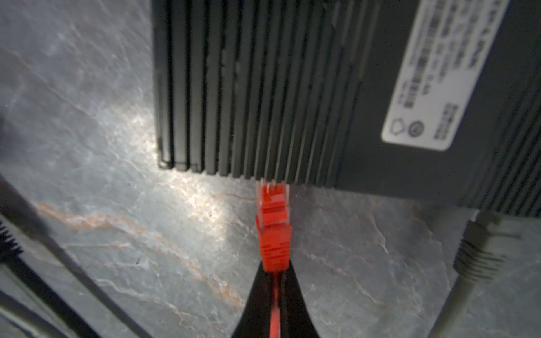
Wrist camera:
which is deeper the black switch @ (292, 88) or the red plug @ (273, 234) the red plug
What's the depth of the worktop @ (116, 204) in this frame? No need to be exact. 0.09 meters
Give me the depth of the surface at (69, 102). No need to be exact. 0.07 meters
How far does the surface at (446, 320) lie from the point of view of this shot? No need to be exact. 0.08 meters
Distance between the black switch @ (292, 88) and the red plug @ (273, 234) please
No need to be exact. 0.05 meters
